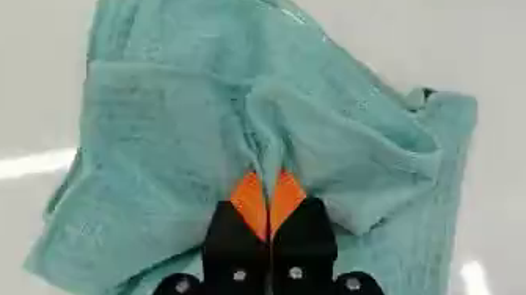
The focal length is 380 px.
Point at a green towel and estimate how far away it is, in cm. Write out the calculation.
Pixel: (215, 82)
Edges: (80, 136), (456, 200)
Apparent span = sqrt((456 - 80)**2 + (200 - 136)**2) = 381 px
True span ~ 19.3 cm
Distance from the camera = focal length * true span / apparent span = 380 * 19.3 / 381 = 19.2 cm
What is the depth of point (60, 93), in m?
0.22
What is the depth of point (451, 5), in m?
0.23
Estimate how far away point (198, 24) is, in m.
0.20
